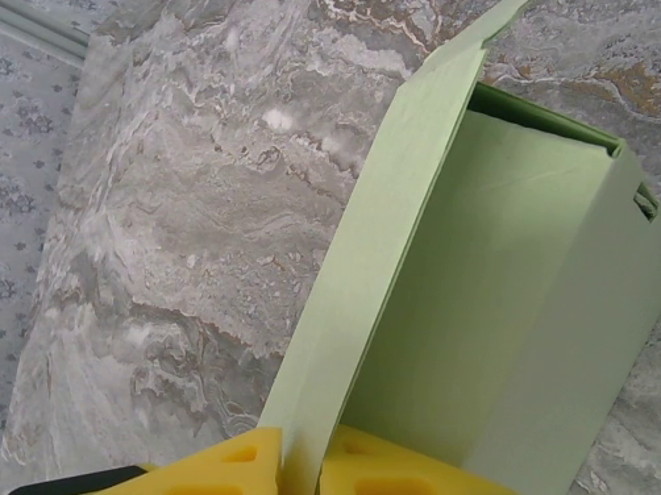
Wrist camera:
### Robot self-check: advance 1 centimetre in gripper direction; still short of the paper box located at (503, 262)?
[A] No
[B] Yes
B

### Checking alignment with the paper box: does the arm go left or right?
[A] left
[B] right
B

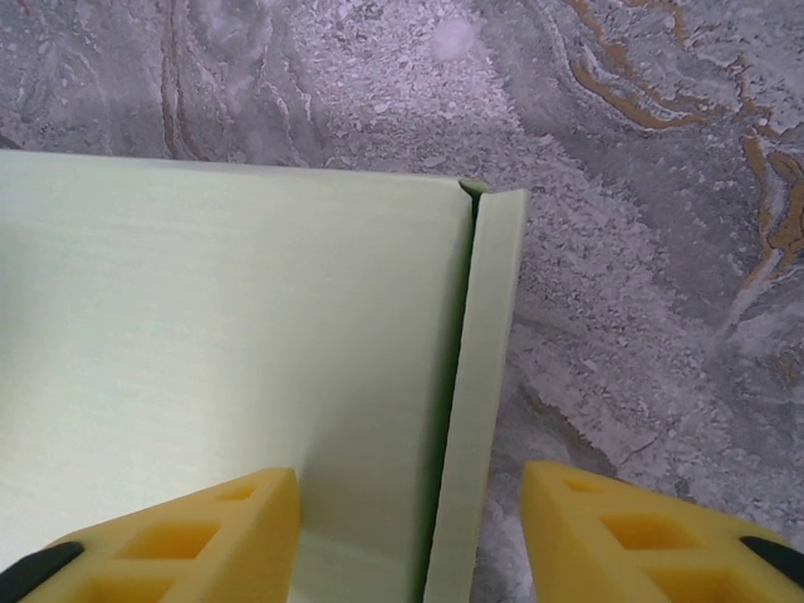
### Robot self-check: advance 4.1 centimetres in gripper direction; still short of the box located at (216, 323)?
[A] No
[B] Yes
A

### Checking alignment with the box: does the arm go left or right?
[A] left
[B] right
A

